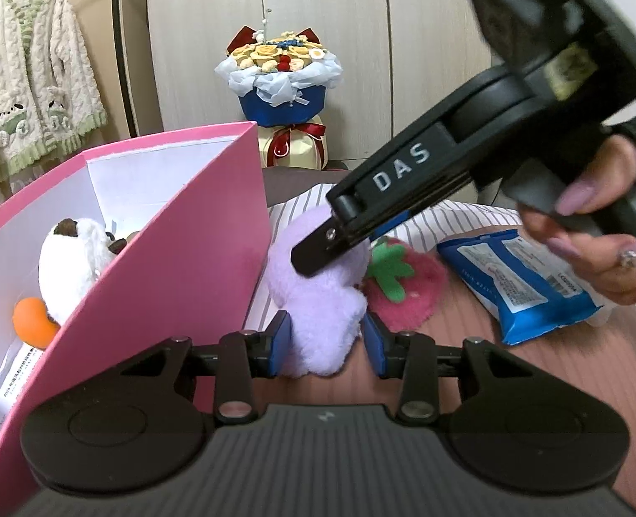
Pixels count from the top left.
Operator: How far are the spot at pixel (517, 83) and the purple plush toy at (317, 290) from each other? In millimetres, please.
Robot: About 128 millimetres
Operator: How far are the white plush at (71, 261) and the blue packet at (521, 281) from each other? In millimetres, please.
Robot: About 301 millimetres
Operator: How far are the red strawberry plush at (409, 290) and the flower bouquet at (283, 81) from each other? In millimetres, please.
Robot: About 528 millimetres
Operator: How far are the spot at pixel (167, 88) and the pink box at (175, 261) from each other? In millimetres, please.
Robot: About 913 millimetres
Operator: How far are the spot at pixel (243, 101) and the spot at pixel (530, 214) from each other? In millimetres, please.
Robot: About 648 millimetres
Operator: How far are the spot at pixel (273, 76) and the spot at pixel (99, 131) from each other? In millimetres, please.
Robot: About 779 millimetres
